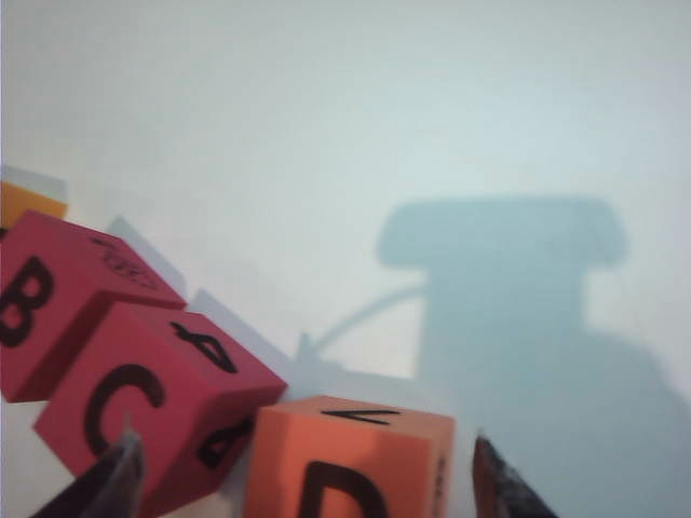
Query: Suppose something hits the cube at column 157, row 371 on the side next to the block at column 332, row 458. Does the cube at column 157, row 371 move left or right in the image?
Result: Left.
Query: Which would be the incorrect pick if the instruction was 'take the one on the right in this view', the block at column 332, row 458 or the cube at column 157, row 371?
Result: The cube.
